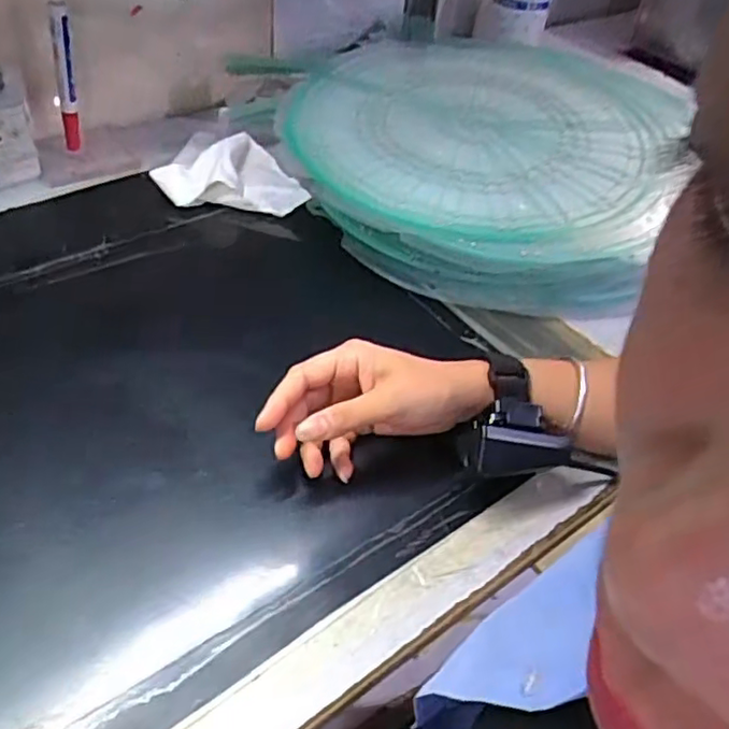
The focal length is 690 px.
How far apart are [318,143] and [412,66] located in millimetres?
188

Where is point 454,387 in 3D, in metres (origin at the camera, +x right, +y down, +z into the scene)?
(0.058, 0.015, 0.444)

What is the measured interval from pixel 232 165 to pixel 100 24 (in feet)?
0.86

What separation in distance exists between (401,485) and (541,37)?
75.2cm

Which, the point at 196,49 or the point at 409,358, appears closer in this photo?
the point at 409,358

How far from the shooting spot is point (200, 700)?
13.96 inches

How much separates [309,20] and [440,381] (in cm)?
57.9

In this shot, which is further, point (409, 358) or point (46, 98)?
point (46, 98)

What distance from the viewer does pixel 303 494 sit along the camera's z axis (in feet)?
1.45

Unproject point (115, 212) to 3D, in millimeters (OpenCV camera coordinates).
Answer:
(-239, -146, 658)

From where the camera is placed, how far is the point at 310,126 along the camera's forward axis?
64.2cm

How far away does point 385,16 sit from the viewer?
0.88m

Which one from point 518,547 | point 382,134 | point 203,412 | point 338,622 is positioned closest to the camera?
point 338,622

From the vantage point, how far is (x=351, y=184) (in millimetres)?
594

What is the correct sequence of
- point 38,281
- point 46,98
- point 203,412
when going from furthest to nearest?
point 46,98
point 38,281
point 203,412

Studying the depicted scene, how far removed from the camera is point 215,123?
799 mm

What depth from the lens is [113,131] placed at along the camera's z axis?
2.442 feet

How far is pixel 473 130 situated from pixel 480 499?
14.55 inches

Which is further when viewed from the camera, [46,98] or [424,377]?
[46,98]

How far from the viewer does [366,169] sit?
0.61m

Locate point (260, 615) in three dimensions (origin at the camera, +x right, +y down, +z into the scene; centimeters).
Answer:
(-5.9, 14.2, 38.8)

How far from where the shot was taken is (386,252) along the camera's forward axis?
0.58 meters

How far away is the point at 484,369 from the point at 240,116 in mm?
425
